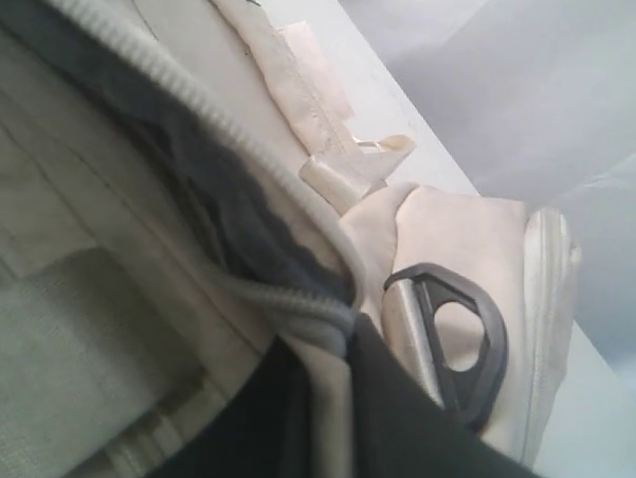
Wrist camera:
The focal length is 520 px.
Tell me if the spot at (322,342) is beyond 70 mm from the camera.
yes
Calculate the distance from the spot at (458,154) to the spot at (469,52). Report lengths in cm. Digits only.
13.3
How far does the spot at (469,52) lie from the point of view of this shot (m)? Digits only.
0.656
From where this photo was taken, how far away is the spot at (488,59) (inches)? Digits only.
25.5
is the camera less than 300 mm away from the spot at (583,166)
no
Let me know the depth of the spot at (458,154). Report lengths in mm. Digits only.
712
